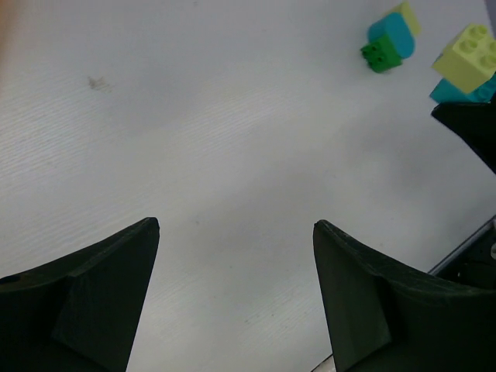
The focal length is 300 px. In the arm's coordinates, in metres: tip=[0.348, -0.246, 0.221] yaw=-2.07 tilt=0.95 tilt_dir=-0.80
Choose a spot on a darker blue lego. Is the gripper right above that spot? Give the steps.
Darker blue lego: at (445, 93)
Spot straight below the gripper: (170, 207)
Error right in the image ≈ 0.158 m
Error up in the image ≈ 0.088 m
Image right, in the arm's axes = (cos(yaw), sin(yaw)) = (cos(-2.07), sin(-2.07)) = (-0.479, -0.878)
Image up, in the arm's axes = (-sin(yaw), cos(yaw)) = (0.878, -0.479)
Move = error right × image right + error up × image up = 0.158 × (-0.479, -0.878) + 0.088 × (0.878, -0.479) = (0.002, -0.181) m
Goal = tip + move = (0.348, -0.246) + (0.002, -0.181) = (0.350, -0.427) m
Distance to move = √(0.002² + (-0.181)²) = 0.181 m
Lined up (within 0.02 m)? 0.181 ≥ 0.02, so no
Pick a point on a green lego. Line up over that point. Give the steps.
Green lego: at (381, 56)
Spot straight below the gripper: (170, 207)
Error right in the image ≈ 0.261 m
Error up in the image ≈ 0.197 m
Image right, in the arm's axes = (cos(yaw), sin(yaw)) = (cos(-2.07), sin(-2.07)) = (-0.479, -0.878)
Image up, in the arm's axes = (-sin(yaw), cos(yaw)) = (0.878, -0.479)
Move = error right × image right + error up × image up = 0.261 × (-0.479, -0.878) + 0.197 × (0.878, -0.479) = (0.048, -0.324) m
Goal = tip + move = (0.348, -0.246) + (0.048, -0.324) = (0.396, -0.570) m
Distance to move = √(0.048² + (-0.324)²) = 0.328 m
Lined up already (within 0.02 m)? 0.328 ≥ 0.02, so no
